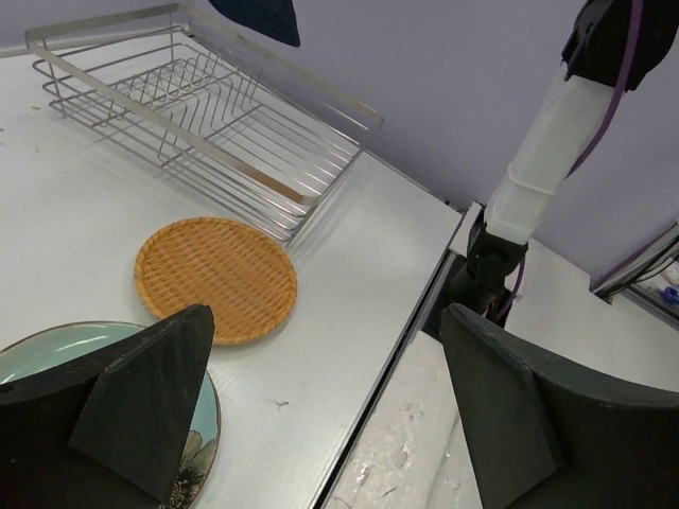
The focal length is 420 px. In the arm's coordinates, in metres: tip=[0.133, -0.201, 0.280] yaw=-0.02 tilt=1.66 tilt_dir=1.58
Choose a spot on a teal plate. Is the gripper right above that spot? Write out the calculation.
Teal plate: pixel (48, 349)
Where the gripper would land: (212, 503)
Offset right in the picture ≈ -0.162 m
Offset up in the picture ≈ 0.100 m
Picture right, in the arm's axes = (cos(yaw), sin(yaw)) = (cos(-0.02), sin(-0.02)) = (1.000, -0.020)
Picture up, in the arm's axes = (-sin(yaw), cos(yaw)) = (0.020, 1.000)
Move = offset right × picture right + offset up × picture up = -0.162 × (1.000, -0.020) + 0.100 × (0.020, 1.000) = (-0.160, 0.103) m
New position = tip + move = (0.133, -0.201) + (-0.160, 0.103) = (-0.027, -0.098) m
Distance to move = √((-0.160)² + 0.103²) = 0.190 m
Lined up (within 0.02 m)? 0.190 ≥ 0.02, so no
